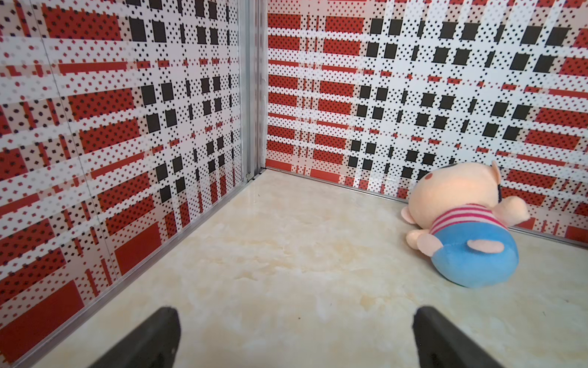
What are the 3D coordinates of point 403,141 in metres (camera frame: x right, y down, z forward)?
(0.213, -0.078, 0.490)

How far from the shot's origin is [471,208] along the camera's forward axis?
31.8cm

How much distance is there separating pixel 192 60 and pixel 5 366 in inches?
15.14

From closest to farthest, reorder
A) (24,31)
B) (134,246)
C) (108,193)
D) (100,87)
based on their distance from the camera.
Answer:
(24,31) → (100,87) → (108,193) → (134,246)

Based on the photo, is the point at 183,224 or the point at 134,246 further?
the point at 183,224

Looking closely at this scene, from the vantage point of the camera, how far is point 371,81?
0.469m

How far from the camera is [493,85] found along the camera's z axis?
40.9 centimetres

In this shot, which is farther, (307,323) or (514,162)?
(514,162)

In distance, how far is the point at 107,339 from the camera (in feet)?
0.753

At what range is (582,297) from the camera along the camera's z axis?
1.025ft

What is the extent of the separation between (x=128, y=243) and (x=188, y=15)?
1.013 feet

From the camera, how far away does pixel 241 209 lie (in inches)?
16.71

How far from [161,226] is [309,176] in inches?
12.78

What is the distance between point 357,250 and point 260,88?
14.70 inches

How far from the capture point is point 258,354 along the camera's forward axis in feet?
0.748

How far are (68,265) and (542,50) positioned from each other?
68.2 centimetres

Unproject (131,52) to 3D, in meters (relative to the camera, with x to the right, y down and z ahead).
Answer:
(-0.188, -0.141, 0.282)

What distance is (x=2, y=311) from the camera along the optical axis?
22.7cm

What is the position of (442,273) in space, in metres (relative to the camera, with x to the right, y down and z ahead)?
(0.186, 0.105, 0.316)

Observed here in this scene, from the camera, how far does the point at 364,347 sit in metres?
0.241

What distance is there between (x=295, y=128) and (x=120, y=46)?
34.8 cm

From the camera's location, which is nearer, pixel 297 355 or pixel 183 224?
pixel 297 355

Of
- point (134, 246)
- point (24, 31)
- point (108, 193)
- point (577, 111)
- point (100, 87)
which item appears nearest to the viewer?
point (24, 31)
